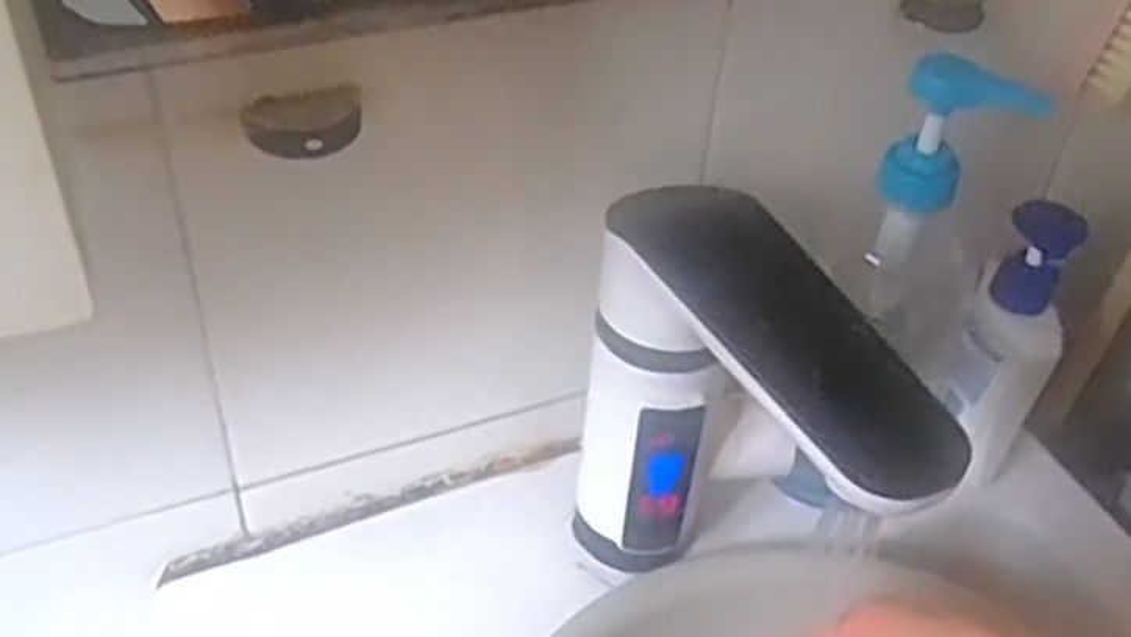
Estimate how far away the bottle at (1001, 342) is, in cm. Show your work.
Endpoints: (1068, 206), (963, 484)
Actual span ≈ 16.3 cm
Span in the image = √((1068 - 963)² + (484 - 206)²) = 297 px
Focal length ≈ 1150 px
Depth = focal length × actual span / span in the image = 1150 × 16.3 / 297 = 63.1 cm
